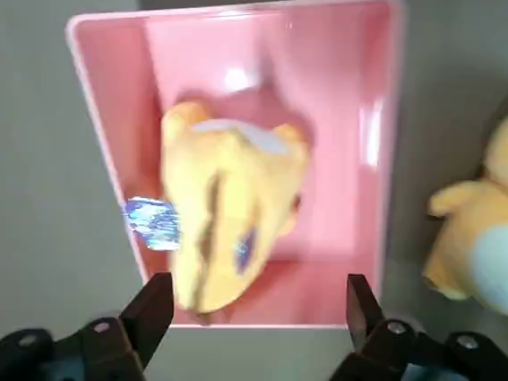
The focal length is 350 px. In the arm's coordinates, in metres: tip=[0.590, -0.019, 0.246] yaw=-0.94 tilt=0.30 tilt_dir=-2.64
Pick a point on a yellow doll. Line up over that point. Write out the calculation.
Yellow doll: at (234, 174)
Spot straight below the gripper: (282, 142)
Error right in the image ~ -0.037 m
Error up in the image ~ -0.008 m
Image right, in the arm's axes = (cos(yaw), sin(yaw)) = (cos(-0.94), sin(-0.94)) = (0.590, -0.808)
Image up, in the arm's axes = (-sin(yaw), cos(yaw)) = (0.808, 0.590)
Move = error right * image right + error up * image up = -0.037 * (0.590, -0.808) + (-0.008) * (0.808, 0.590) = (-0.028, 0.025) m
Goal = tip + move = (0.590, -0.019) + (-0.028, 0.025) = (0.562, 0.006) m
Distance to move = sqrt((-0.028)**2 + 0.025**2) = 0.038 m
Lined up before moving (within 0.02 m)? 0.038 >= 0.02, so no
